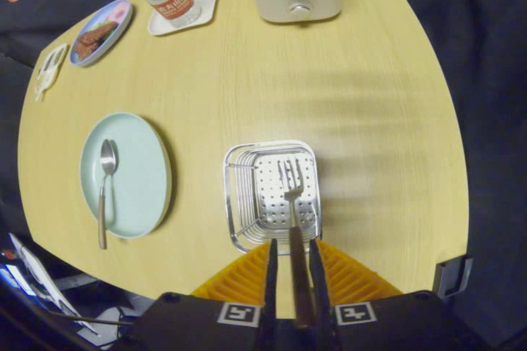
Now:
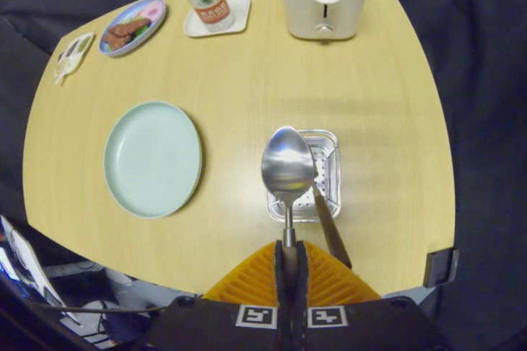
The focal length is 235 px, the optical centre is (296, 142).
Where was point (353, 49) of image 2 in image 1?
[338, 29]
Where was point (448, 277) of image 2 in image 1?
[459, 287]
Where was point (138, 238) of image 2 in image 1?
[126, 257]
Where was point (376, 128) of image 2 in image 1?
[371, 124]
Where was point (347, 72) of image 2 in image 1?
[331, 57]
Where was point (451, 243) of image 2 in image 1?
[463, 250]
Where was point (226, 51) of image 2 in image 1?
[192, 47]
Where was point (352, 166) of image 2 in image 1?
[344, 171]
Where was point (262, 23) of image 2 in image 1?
[232, 11]
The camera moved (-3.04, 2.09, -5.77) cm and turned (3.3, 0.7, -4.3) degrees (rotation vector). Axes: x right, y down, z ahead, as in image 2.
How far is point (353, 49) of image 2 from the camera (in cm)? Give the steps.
Same point in image 1: (338, 29)
Lens distortion: too large to triangulate
Depth by eye ≈ 38.4 cm
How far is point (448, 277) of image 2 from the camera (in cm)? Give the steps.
Same point in image 1: (459, 287)
Lens distortion: too large to triangulate
Depth by eye ≈ 24.6 cm
